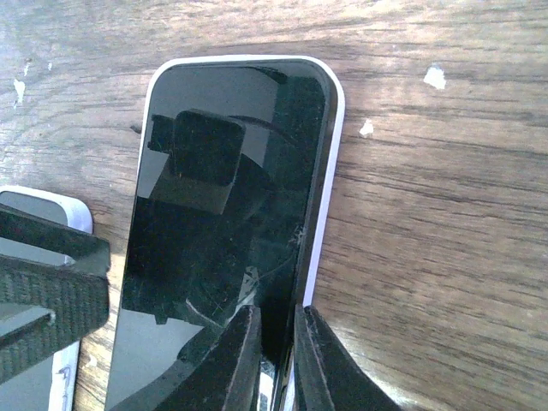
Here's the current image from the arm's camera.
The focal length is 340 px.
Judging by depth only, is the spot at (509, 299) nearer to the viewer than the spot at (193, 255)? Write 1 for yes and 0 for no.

1

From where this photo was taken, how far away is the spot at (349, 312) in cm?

10.5 cm

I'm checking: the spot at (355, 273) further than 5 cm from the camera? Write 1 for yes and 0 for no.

1

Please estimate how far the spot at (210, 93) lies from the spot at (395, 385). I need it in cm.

10.7 cm

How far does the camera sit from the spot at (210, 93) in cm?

10.9 cm

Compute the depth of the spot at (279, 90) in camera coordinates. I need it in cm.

9.8 cm

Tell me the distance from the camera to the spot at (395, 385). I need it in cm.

9.9 cm

